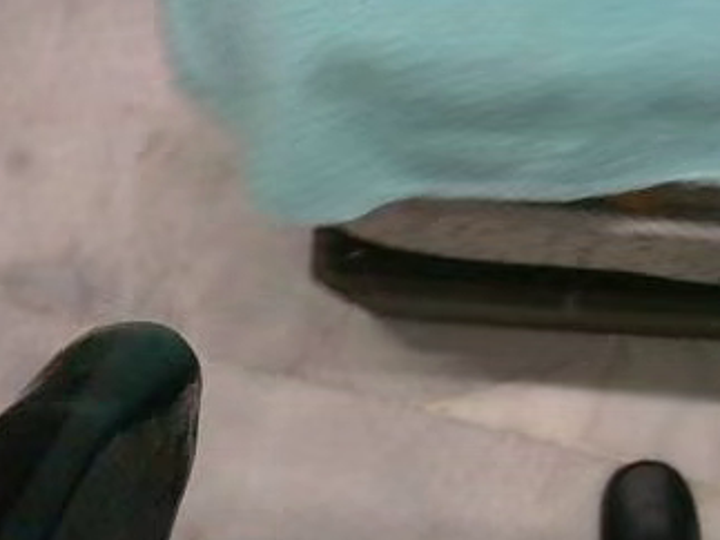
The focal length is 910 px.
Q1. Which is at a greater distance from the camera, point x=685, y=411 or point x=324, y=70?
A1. Point x=685, y=411.

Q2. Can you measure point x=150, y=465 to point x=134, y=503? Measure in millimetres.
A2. 5 millimeters.

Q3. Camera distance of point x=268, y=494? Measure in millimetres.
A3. 670 millimeters.

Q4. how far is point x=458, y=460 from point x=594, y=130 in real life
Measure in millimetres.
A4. 446 millimeters.

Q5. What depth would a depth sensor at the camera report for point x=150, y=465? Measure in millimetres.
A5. 85 millimeters.

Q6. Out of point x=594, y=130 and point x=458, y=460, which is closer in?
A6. Point x=594, y=130.

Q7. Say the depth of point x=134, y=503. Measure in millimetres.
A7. 81 millimeters.

